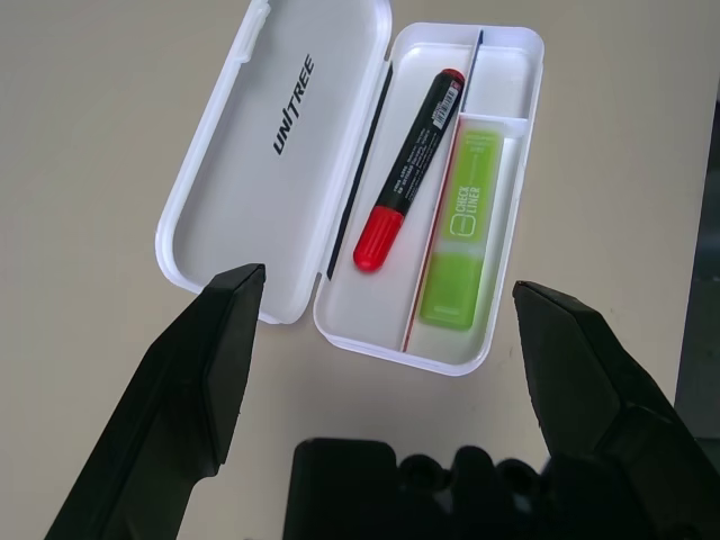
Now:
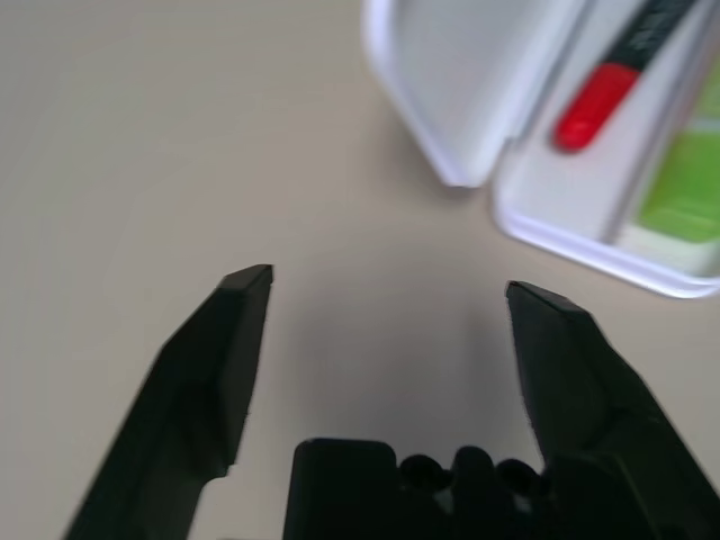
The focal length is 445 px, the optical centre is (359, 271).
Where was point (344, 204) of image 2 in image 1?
hidden
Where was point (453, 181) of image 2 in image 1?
[274, 321]
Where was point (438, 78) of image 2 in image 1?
[240, 256]
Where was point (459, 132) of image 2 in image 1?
[273, 283]
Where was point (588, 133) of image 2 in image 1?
[379, 257]
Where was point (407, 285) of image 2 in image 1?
[265, 401]
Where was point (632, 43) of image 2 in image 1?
[396, 188]
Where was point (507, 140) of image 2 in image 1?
[320, 272]
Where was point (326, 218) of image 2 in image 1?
hidden
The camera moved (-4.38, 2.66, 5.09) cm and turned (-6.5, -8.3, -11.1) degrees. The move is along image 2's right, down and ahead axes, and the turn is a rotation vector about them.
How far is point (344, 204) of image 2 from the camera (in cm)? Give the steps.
In image 1: hidden, so can't triangulate
Depth by eye ≈ 20.2 cm
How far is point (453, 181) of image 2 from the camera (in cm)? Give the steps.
In image 1: (274, 321)
Lens distortion: small
With the camera's turn undone = (274, 321) rotated by (6.5, 8.3, 11.1) degrees = (336, 259)
Shift in x = 336 - 453 = -117 px
Pixels from centre = 336 - 359 = -23 px
Depth = (focal length · move right - pixels from centre · move ahead) / shift = (445 · (-4.38) - (-23) · 5.09) / (-117) = (-1949.1 - (-117.07)) / (-117) = -1832.03 / (-117) = 15.7 cm
